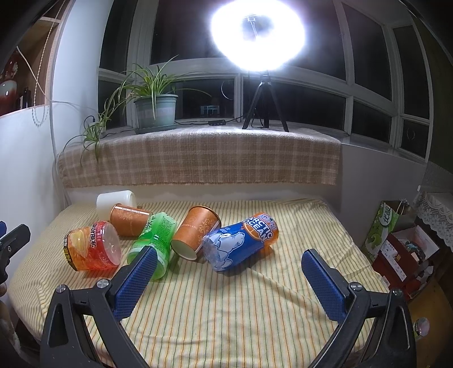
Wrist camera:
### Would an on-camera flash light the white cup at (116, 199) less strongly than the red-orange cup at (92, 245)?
yes

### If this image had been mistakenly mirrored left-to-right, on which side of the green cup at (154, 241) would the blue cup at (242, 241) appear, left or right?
left

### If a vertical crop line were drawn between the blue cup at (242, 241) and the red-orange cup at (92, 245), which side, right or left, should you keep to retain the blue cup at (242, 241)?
right

